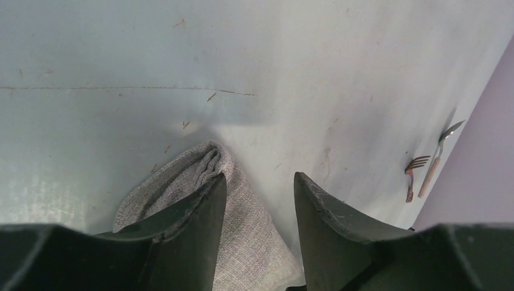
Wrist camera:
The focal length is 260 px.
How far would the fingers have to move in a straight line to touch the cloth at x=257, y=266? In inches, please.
about 3.2 inches
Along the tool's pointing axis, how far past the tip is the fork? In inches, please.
about 7.5 inches
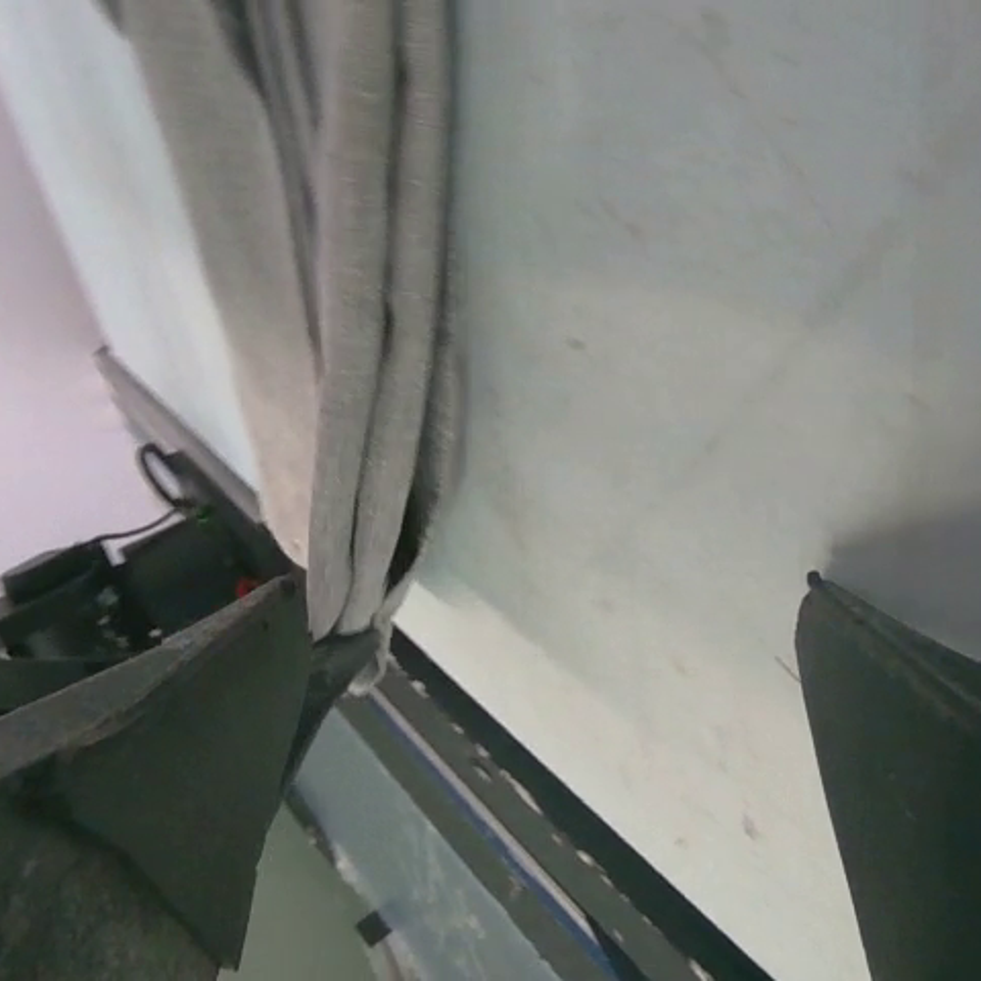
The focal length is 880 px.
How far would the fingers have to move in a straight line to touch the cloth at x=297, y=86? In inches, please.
about 5.4 inches
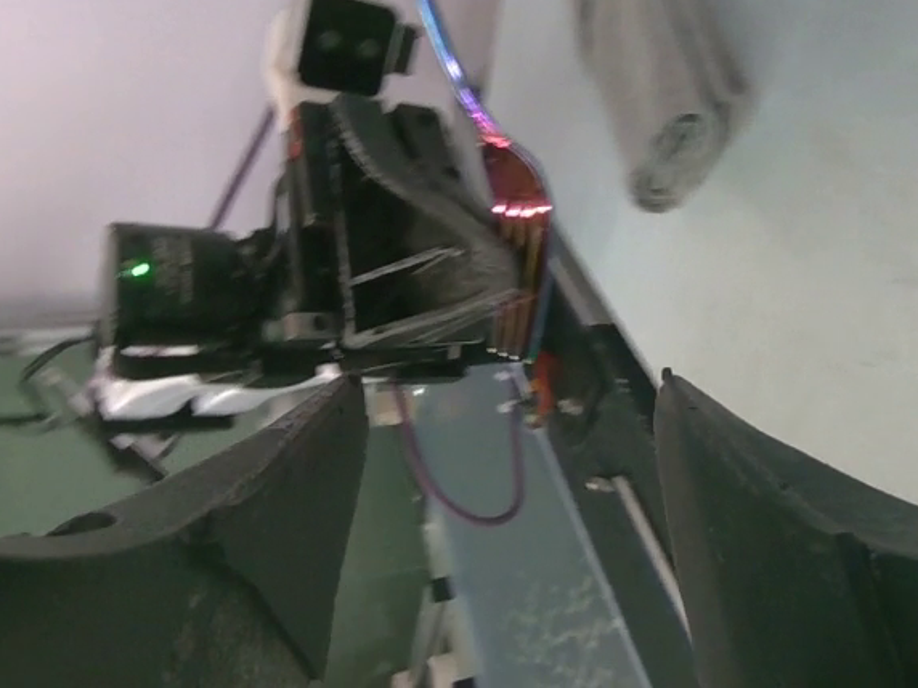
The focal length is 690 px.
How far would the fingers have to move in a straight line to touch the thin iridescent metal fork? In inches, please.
about 2.8 inches
